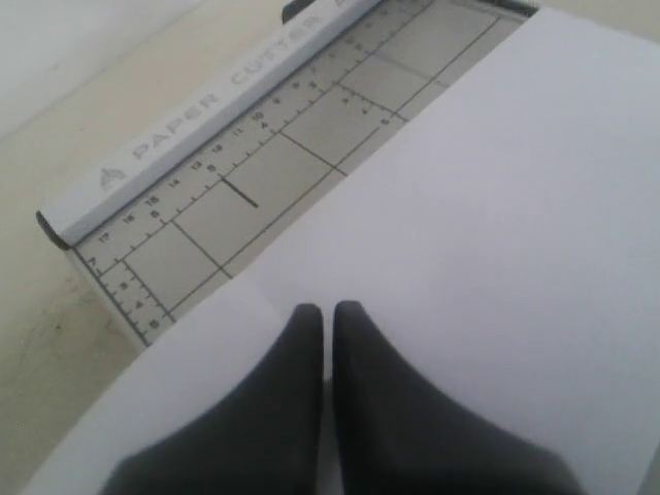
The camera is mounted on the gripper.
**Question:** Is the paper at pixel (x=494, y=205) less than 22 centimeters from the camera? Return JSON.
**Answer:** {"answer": true}

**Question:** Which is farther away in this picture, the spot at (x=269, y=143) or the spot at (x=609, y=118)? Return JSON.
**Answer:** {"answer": "spot at (x=269, y=143)"}

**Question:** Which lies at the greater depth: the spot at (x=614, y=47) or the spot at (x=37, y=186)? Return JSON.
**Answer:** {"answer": "spot at (x=37, y=186)"}

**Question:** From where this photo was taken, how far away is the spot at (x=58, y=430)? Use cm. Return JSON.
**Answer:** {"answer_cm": 17.6}

